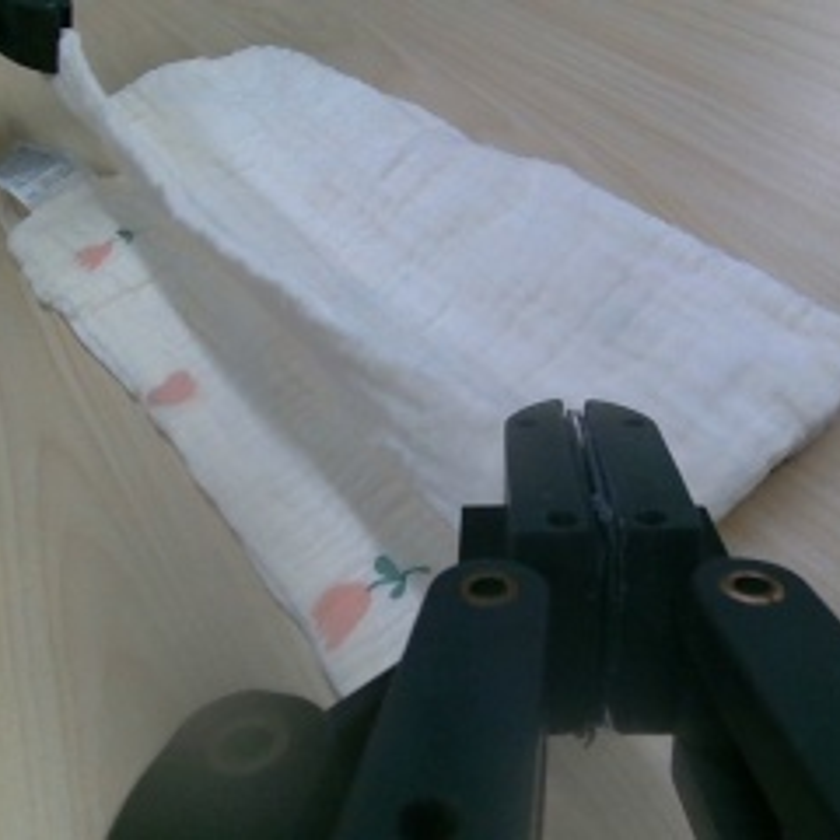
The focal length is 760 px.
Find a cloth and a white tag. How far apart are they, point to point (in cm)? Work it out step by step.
Cloth: pixel (344, 281), depth ≈ 22.5 cm
White tag: pixel (36, 173), depth ≈ 33.7 cm
Offset in the image plane ≈ 17.6 cm
Depth offset = 33.7 - 22.5 = 11.2 cm
Total distance = √(offset in the image plane² + depth offset²) = √(17.6² + 11.2²) = 20.9 cm
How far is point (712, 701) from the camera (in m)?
0.069
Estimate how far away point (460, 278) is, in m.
0.213
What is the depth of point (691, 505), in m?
0.080
